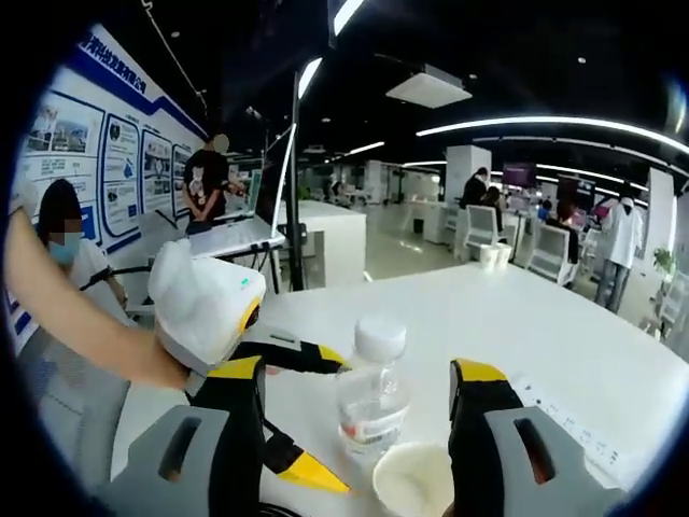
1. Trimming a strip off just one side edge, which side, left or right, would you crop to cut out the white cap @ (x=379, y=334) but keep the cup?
left
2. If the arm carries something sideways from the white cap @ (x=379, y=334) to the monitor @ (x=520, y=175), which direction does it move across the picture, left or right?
right
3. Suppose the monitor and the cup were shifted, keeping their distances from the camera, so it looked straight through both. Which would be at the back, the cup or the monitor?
the monitor
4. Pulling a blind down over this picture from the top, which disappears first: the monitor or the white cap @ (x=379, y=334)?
the monitor
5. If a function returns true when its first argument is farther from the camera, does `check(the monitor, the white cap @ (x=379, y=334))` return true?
yes
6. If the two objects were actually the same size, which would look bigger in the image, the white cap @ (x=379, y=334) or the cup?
the white cap
